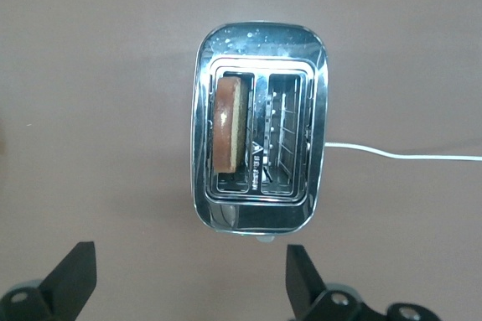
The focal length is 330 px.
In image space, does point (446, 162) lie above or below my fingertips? above
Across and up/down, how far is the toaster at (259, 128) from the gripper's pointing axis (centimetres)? right 6.3 cm, up 4.1 cm
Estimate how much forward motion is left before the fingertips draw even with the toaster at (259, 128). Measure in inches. 8.5 in
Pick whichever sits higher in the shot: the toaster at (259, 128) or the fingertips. the toaster at (259, 128)
